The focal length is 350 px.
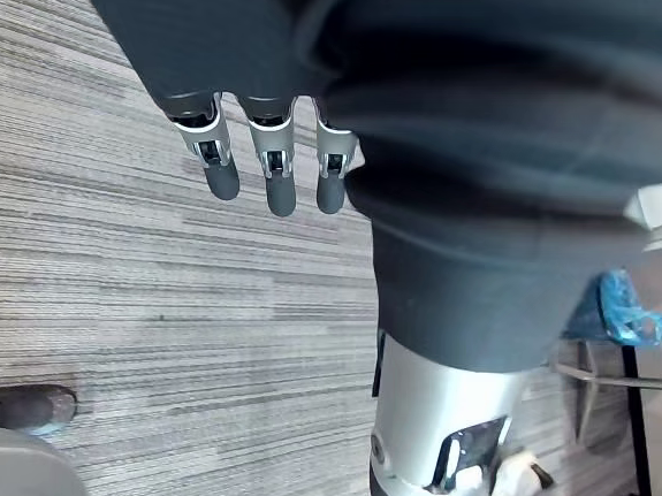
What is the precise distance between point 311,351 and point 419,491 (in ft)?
1.971

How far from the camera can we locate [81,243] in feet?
1.710

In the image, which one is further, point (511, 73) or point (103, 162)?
point (103, 162)

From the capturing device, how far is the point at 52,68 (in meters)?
0.526

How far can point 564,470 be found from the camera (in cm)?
114.8

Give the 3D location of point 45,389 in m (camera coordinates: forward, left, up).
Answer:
(0.480, 0.384, -0.191)

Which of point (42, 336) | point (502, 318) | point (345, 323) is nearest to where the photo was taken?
point (502, 318)

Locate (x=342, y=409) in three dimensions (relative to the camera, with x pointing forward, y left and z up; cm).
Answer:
(71.3, -2.4, -33.4)

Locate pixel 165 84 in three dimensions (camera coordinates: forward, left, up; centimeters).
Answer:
(7.5, 3.5, 3.4)

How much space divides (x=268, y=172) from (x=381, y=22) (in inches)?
4.81

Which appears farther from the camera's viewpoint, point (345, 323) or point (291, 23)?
point (345, 323)

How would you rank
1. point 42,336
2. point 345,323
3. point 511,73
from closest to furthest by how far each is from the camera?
point 511,73 → point 42,336 → point 345,323

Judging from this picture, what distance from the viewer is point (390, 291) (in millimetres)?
74

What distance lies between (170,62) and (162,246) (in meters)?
0.564

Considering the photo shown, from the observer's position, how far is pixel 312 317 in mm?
702

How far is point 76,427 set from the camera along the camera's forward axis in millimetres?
495

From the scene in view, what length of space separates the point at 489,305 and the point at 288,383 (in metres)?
0.656

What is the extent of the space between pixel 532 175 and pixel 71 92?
2.212 ft

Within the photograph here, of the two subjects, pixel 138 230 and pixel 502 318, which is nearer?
pixel 502 318

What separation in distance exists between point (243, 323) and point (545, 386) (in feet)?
3.604

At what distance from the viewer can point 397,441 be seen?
10.0 cm

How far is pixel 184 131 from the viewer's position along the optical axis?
126 millimetres

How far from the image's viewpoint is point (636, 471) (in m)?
1.514
